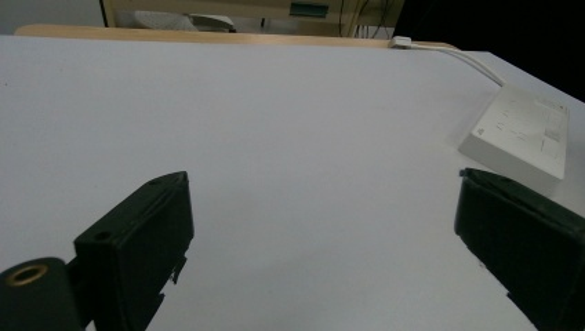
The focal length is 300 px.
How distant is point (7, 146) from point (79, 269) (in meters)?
0.213

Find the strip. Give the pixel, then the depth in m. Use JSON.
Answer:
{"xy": [527, 130], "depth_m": 0.326}

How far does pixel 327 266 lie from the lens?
0.182m

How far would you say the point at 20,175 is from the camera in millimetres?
188

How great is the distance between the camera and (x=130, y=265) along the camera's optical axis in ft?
0.200

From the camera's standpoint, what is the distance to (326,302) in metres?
0.165

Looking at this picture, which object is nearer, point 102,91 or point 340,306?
point 340,306

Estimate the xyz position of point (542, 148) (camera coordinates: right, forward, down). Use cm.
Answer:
(25.2, 30.0, -1.8)

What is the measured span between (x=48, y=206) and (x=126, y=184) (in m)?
0.042

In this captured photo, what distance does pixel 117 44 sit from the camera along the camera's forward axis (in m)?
0.341

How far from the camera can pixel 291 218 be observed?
204 mm

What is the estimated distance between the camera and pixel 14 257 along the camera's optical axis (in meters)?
0.152

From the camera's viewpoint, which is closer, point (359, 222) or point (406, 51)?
point (359, 222)

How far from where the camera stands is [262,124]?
0.278 meters

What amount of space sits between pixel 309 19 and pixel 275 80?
139.1cm

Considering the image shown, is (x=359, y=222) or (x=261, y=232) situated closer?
(x=261, y=232)

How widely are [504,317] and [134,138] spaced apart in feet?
0.918

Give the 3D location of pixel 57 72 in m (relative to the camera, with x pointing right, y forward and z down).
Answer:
(-0.220, 0.277, -0.087)
